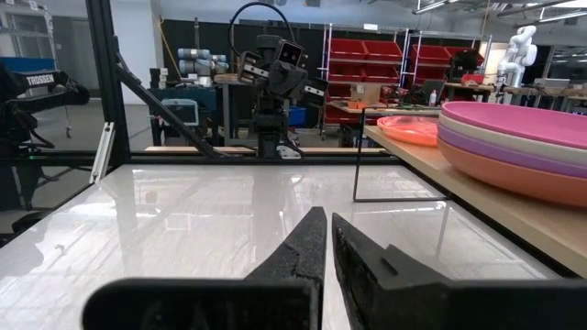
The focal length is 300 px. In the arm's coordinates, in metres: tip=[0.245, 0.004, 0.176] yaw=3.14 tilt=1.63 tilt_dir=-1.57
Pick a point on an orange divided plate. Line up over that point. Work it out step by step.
Orange divided plate: pixel (547, 186)
Where the gripper would land: below the image
Offset right in the image ≈ 0.170 m
Offset up in the image ≈ 0.096 m
Image right, in the arm's axes = (cos(yaw), sin(yaw)) = (cos(3.14), sin(3.14)) = (-1.000, 0.002)
Image up, in the arm's axes = (-sin(yaw), cos(yaw)) = (-0.002, -1.000)
Move = offset right · image right + offset up · image up = 0.170 · (-1.000, 0.002) + 0.096 · (-0.002, -1.000) = (-0.170, -0.096) m
New position = tip + move = (0.245, 0.004) + (-0.170, -0.096) = (0.075, -0.092) m
Length of the move = √((-0.170)² + (-0.096)²) = 0.195 m
Lined up already (within 0.02 m)? 0.195 ≥ 0.02, so no
